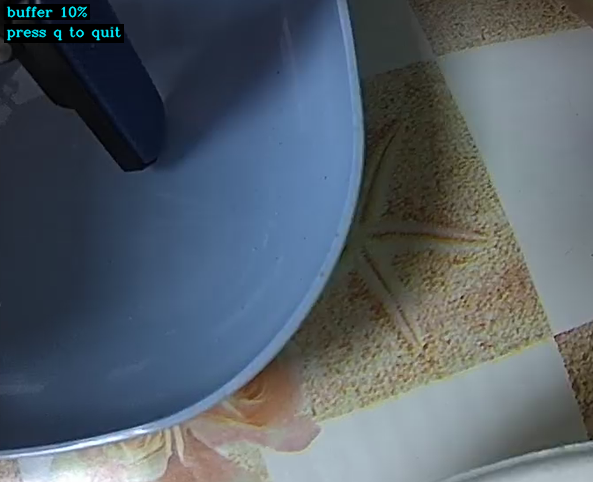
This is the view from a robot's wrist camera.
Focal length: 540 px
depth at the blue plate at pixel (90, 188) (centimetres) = 12.6
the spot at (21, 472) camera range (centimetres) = 12.1
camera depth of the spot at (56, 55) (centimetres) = 7.8
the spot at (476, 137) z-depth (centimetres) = 11.8
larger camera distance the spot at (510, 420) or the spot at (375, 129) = spot at (375, 129)
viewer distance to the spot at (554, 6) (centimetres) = 12.3
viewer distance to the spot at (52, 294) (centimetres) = 12.1
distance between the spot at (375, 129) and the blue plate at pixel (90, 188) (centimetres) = 7.0
